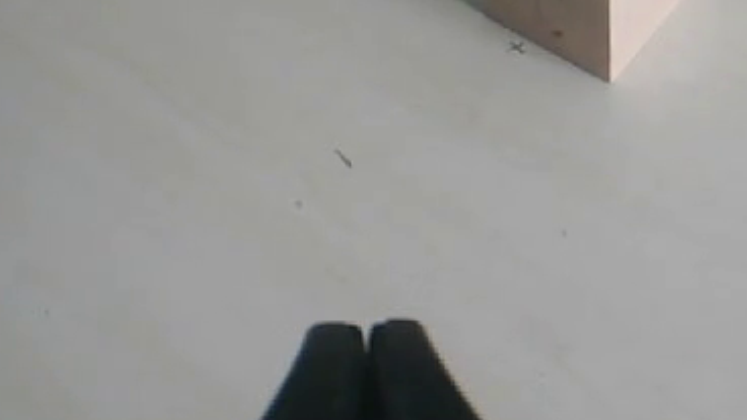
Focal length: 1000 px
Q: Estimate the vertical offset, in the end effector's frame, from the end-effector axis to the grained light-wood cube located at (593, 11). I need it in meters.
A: down by 0.037
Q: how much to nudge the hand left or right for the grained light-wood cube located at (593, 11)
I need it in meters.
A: right by 0.110
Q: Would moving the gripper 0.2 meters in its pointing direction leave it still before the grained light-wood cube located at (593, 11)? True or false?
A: true
